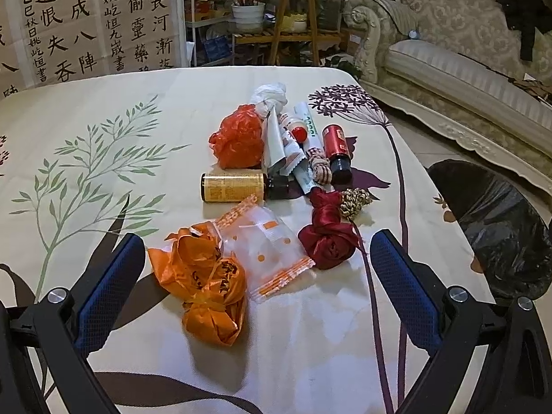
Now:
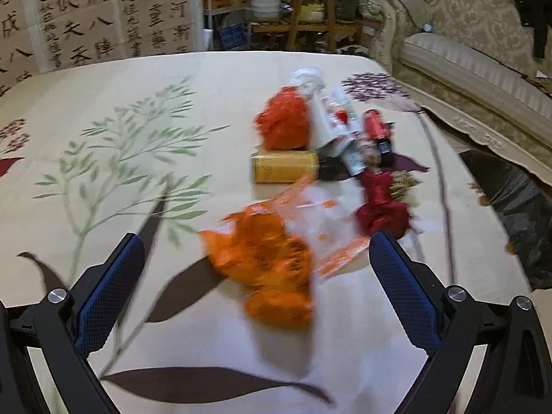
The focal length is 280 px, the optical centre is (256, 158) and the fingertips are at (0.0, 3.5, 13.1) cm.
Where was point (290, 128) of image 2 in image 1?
[244, 147]
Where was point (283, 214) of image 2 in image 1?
[225, 235]
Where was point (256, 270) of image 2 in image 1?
[192, 288]
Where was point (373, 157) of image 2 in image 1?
[325, 174]
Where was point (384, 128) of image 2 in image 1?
[343, 144]
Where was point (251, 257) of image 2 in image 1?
[188, 275]
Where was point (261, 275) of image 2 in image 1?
[194, 293]
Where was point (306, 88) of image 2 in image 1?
[266, 104]
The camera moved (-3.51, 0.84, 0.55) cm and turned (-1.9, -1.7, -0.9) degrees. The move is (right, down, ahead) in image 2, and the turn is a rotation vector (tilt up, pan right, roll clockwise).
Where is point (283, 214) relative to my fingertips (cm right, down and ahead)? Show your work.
Match in image 1: (225, 235)
Lens distortion: small
With the camera's turn undone = (225, 235) rotated by (1.9, 1.7, 0.9) degrees = (232, 224)
Parallax in x = 232 - 283 = -51 px
Pixels from centre = 232 - 256 = -24 px
Depth = (focal length × move right - pixels from centre × move ahead) / parallax = (280 × (-3.51) - (-24) × 0.55) / (-51) = (-982.8 - (-13.2)) / (-51) = -969.6 / (-51) = 19.0 cm
Right of the camera = (x - centre x) × depth / focal length = (283 - 256) × 19.0 / 280 = 1.8 cm
Down from the camera = (y - centre y) × depth / focal length = (214 - 158) × 19.0 / 280 = 3.8 cm
Offset = (right, down, depth) - fingertips = (1.8, 3.8, 19.0) - (0.0, 3.5, 13.1) = (1.8, 0.3, 5.9) cm
Between the fingers? no
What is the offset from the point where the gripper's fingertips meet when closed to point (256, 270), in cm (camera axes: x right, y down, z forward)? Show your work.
Match in image 1: (192, 288)
Lens distortion: too large to triangulate
Depth by eye ≈ 15.1 cm
Right of the camera ≈ 0.0 cm
Down from the camera ≈ 6.4 cm
Offset = (right, down, depth) - fingertips = (0.0, 6.4, 15.1) - (0.0, 3.5, 13.1) = (0.0, 2.9, 2.0) cm
Between the fingers? no
